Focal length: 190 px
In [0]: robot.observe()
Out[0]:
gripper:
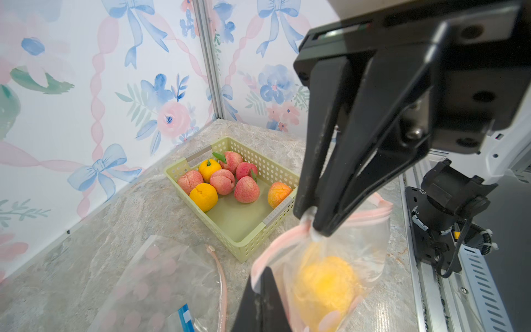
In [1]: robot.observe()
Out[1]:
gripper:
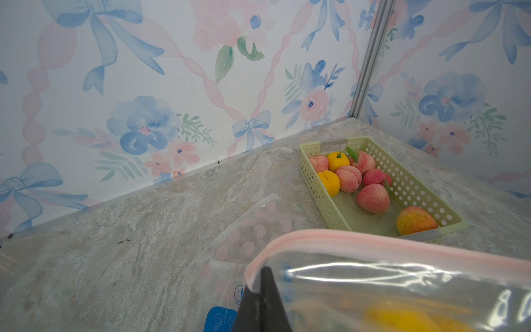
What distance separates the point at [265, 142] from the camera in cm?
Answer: 68.1 cm.
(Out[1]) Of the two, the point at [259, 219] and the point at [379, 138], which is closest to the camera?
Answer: The point at [259, 219].
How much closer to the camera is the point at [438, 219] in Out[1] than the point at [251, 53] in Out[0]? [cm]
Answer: 31.8 cm.
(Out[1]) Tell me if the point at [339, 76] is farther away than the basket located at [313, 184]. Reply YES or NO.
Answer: YES.
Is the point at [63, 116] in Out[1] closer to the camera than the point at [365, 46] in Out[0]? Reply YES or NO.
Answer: NO.
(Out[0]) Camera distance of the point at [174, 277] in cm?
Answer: 35.4 cm.
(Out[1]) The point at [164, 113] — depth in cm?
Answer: 46.9 cm.
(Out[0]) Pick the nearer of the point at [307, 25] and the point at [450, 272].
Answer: The point at [450, 272].
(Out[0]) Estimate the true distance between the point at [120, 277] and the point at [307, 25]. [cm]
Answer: 75.4 cm.
